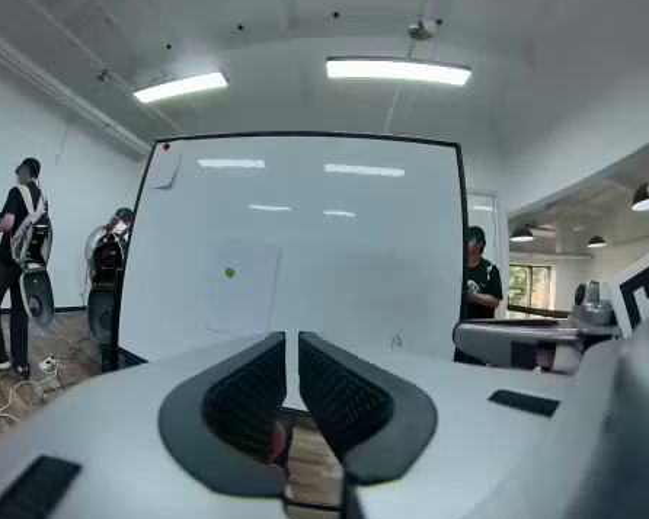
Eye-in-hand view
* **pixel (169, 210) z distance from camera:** 65 centimeters
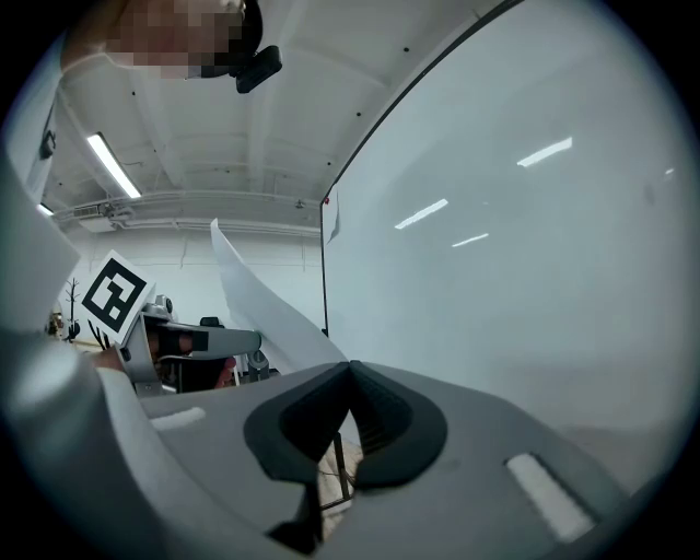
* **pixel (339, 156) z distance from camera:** 246 centimeters
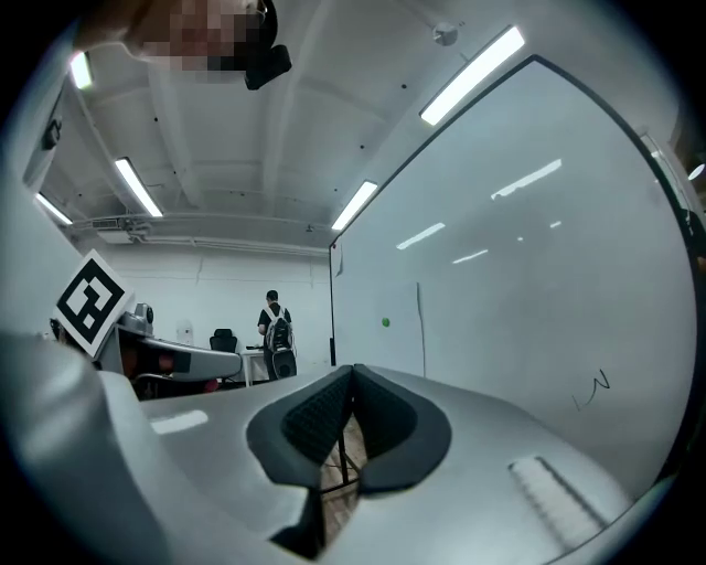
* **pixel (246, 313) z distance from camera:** 301 centimeters
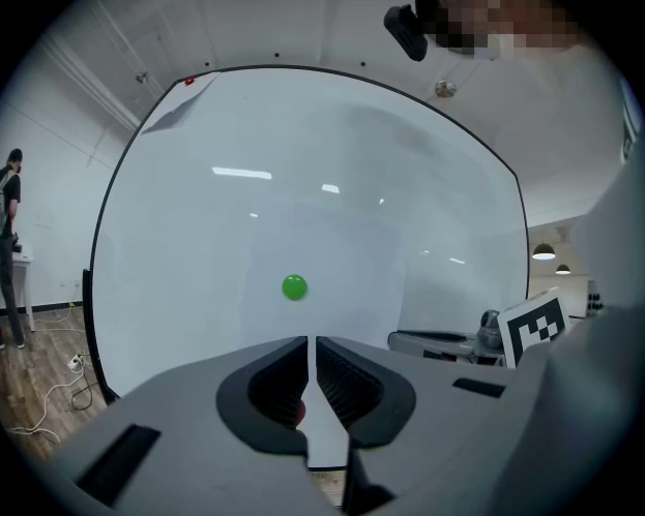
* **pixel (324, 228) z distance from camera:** 20 centimeters
